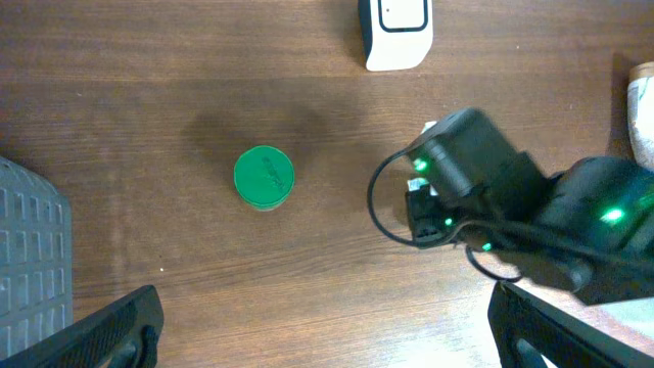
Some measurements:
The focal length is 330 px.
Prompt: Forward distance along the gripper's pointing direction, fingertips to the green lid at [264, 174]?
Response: Looks like 26.0 centimeters.

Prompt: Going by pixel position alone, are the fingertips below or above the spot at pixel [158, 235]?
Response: The fingertips appear below the spot at pixel [158, 235] in the camera image.

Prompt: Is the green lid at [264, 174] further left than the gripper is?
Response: Yes.

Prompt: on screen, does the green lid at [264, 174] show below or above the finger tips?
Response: In the image, the green lid at [264, 174] is above the finger tips.

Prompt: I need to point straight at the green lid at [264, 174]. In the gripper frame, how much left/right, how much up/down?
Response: The gripper should go 6.9 centimeters left and 7.7 centimeters down.

